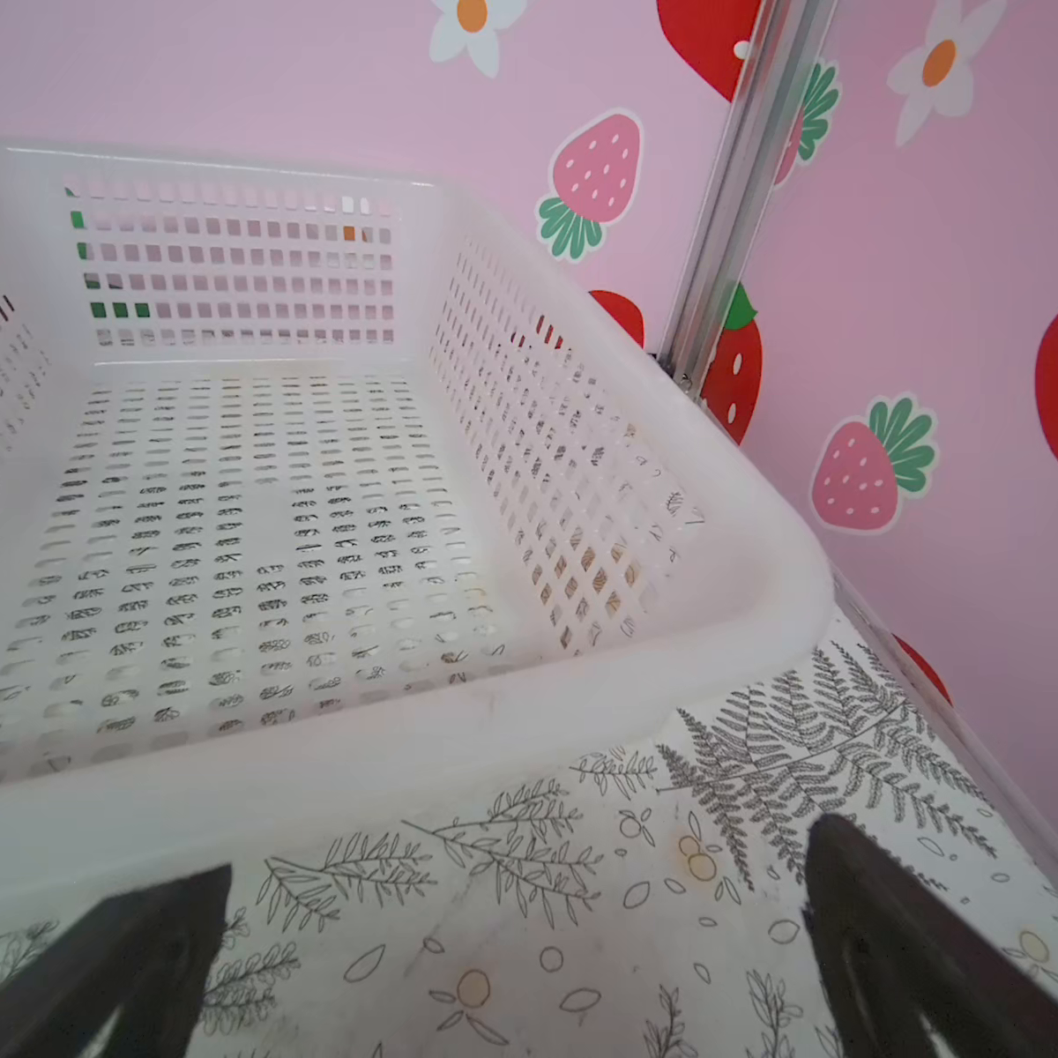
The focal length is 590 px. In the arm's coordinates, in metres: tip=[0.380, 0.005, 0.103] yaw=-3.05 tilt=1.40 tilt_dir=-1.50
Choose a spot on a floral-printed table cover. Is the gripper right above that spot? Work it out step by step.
Floral-printed table cover: pixel (571, 912)
Where the gripper would land: (461, 1038)
Offset right in the image ≈ 0.030 m
Offset up in the image ≈ 0.027 m
Image right, in the arm's axes = (cos(yaw), sin(yaw)) = (cos(-3.05), sin(-3.05)) = (-0.996, -0.091)
Image up, in the arm's axes = (-sin(yaw), cos(yaw)) = (0.091, -0.996)
Move = offset right * image right + offset up * image up = 0.030 * (-0.996, -0.091) + 0.027 * (0.091, -0.996) = (-0.027, -0.030) m
New position = tip + move = (0.380, 0.005) + (-0.027, -0.030) = (0.353, -0.025) m
Length of the move = sqrt((-0.027)^2 + (-0.030)^2) = 0.040 m
Lined up (within 0.02 m)? 0.040 >= 0.02, so no
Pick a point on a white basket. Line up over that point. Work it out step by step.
White basket: pixel (55, 538)
Where the gripper would land: (461, 1038)
Offset right in the image ≈ -0.177 m
Offset up in the image ≈ 0.143 m
Image right, in the arm's axes = (cos(yaw), sin(yaw)) = (cos(-3.05), sin(-3.05)) = (-0.996, -0.091)
Image up, in the arm's axes = (-sin(yaw), cos(yaw)) = (0.091, -0.996)
Move = offset right * image right + offset up * image up = -0.177 * (-0.996, -0.091) + 0.143 * (0.091, -0.996) = (0.189, -0.126) m
New position = tip + move = (0.380, 0.005) + (0.189, -0.126) = (0.569, -0.121) m
Length of the move = sqrt(0.189^2 + (-0.126)^2) = 0.227 m
Lined up before moving (within 0.02 m)? 0.227 >= 0.02, so no
